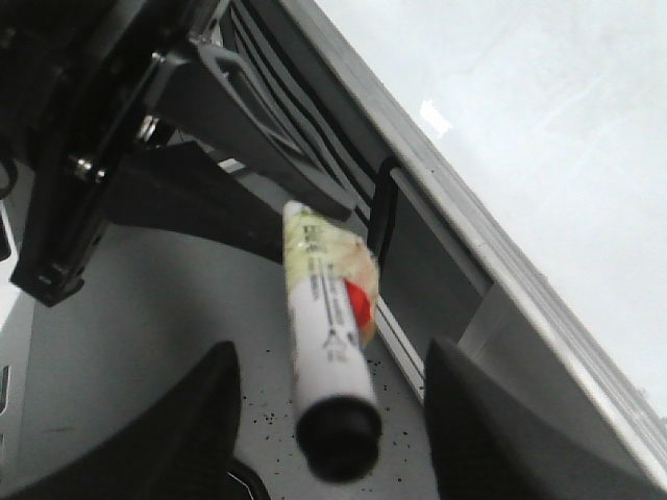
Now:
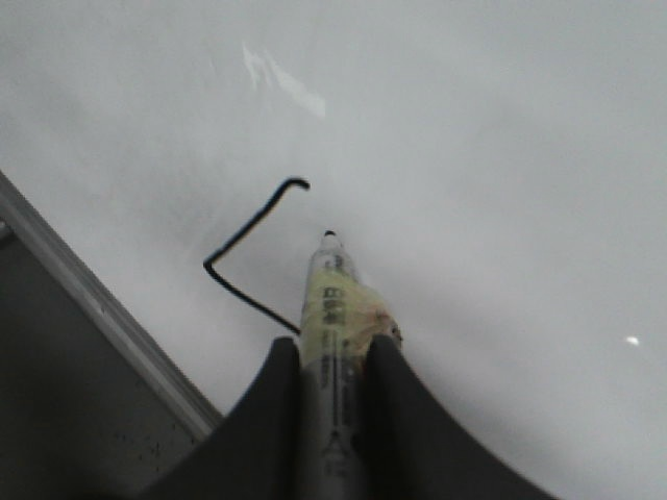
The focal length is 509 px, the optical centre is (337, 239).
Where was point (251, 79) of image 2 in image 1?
out of view
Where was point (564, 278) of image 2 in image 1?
out of view
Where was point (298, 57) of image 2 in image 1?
out of view
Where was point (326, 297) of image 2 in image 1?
moved
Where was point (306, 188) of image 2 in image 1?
out of view
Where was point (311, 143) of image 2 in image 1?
out of view
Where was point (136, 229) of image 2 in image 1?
[492, 100]
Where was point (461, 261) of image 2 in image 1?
out of view
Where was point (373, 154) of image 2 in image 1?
out of view
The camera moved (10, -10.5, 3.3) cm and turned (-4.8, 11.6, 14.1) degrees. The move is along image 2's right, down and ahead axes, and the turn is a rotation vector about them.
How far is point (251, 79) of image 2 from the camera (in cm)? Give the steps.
Match in image 1: out of view, so can't triangulate
Depth by eye: about 20.9 cm
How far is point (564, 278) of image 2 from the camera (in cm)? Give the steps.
Match in image 1: out of view, so can't triangulate
Depth by eye: about 16.4 cm
